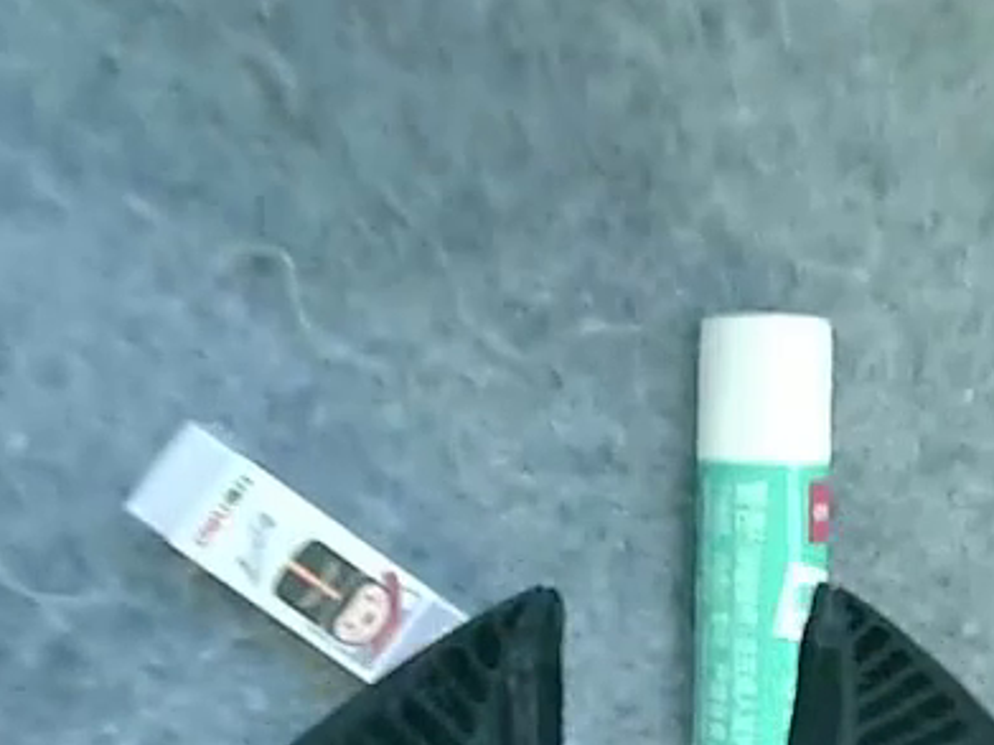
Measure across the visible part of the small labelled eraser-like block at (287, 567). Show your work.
True span ~ 1.5 cm
Edges: (260, 605), (325, 514)
Apparent span = sqrt((325 - 260)**2 + (605 - 514)**2) = 112 px
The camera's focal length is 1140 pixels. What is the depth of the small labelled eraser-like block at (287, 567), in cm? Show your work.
Distance = focal length * true span / apparent span = 1140 * 1.5 / 112 = 15.3 cm
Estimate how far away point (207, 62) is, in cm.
18.0
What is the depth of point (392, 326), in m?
0.180
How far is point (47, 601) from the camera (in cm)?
17.4
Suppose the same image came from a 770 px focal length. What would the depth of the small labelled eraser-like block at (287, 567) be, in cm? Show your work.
Distance = focal length * true span / apparent span = 770 * 1.5 / 112 = 10.3 cm
